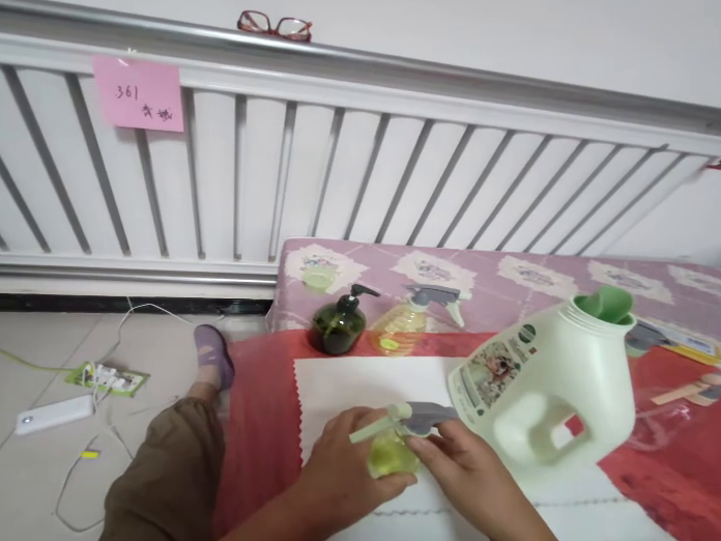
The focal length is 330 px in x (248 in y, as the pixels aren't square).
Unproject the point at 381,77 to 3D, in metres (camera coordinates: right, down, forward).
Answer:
(0.036, -0.483, 0.630)

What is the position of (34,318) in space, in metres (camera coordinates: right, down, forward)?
(-1.121, 0.221, 0.964)

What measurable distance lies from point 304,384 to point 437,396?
0.199 meters

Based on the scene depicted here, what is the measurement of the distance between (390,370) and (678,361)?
1.965ft

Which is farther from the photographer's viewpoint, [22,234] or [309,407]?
[22,234]

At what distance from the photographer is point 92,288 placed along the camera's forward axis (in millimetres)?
914

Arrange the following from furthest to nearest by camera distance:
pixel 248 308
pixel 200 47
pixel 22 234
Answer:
1. pixel 248 308
2. pixel 22 234
3. pixel 200 47

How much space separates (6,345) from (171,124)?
3.374 feet

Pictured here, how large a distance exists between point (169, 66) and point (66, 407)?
1.046 metres

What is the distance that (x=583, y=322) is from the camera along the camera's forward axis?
35.2 cm

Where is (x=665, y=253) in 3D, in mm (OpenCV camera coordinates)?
(1072, -81, 1346)

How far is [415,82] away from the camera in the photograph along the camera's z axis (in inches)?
25.61

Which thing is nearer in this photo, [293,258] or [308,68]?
[308,68]

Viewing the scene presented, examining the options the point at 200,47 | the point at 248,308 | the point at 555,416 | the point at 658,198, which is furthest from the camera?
the point at 248,308

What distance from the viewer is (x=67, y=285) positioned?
876mm

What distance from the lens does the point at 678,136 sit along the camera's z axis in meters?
0.867

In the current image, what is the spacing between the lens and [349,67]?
1.988 feet

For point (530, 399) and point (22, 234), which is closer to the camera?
point (530, 399)

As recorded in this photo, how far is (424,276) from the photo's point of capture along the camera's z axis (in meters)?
0.833

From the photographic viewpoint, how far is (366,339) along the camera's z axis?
0.582 m

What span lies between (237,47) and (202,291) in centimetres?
84.9

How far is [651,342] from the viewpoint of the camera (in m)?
0.497

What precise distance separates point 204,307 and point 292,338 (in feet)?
2.407
